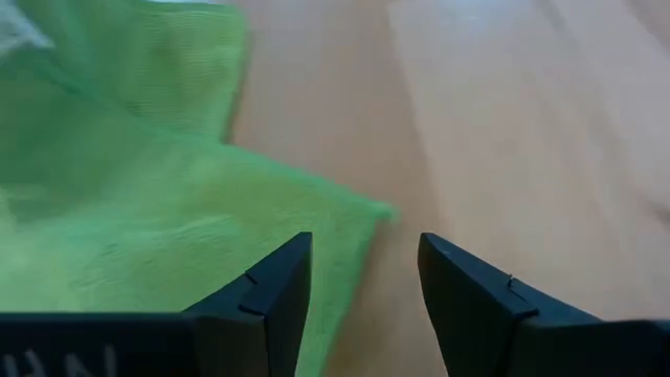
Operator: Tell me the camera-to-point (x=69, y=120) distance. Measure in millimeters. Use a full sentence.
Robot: The estimated depth of point (x=69, y=120) from the camera is 192 millimetres.
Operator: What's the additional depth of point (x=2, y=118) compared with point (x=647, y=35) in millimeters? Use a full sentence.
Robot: Relative to the camera, point (x=2, y=118) is deeper than point (x=647, y=35) by 51 millimetres.
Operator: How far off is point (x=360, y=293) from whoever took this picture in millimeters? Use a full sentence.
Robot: The z-distance from the camera to point (x=360, y=293) is 123 millimetres.
